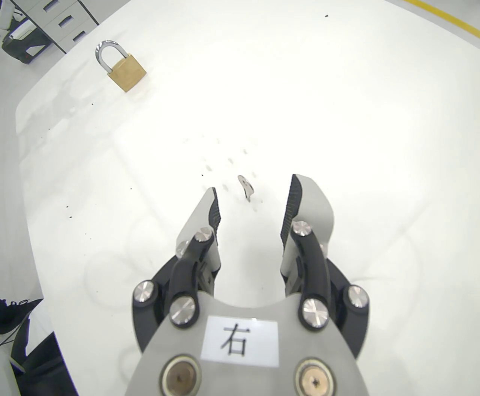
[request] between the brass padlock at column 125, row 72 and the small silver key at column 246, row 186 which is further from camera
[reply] brass padlock
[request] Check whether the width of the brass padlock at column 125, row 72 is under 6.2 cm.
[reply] yes
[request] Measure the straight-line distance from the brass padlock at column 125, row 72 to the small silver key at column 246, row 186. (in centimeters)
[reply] 25.3
